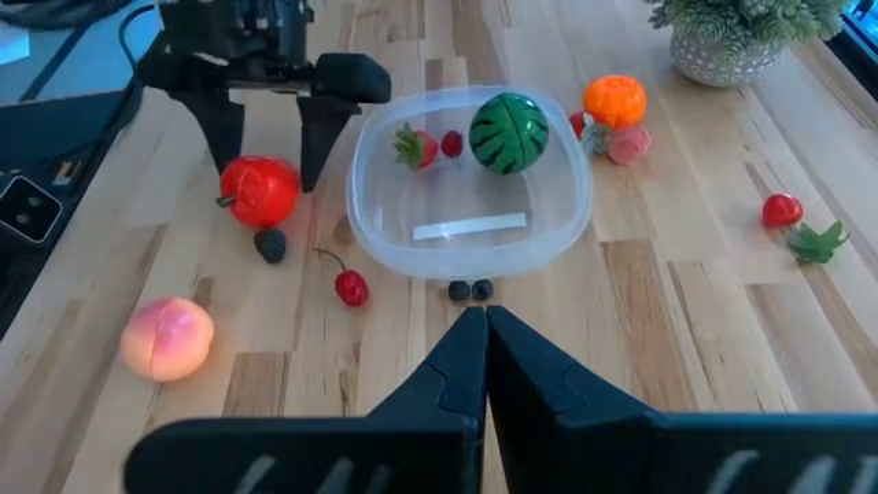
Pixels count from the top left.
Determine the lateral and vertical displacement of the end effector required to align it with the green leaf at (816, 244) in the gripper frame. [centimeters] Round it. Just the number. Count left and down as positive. [-25, 5]
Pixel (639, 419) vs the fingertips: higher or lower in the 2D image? Lower
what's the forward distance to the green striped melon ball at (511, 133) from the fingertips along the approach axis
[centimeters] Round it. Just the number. 25
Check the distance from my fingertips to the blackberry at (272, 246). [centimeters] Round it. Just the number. 27
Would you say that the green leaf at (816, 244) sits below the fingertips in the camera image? No
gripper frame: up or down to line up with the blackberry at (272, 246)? down
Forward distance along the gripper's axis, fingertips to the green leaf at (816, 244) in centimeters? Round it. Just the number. 20
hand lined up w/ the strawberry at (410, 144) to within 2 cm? No
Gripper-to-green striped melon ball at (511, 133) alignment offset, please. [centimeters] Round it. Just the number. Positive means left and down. [-4, -2]
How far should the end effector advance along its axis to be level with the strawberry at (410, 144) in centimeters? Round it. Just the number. 29
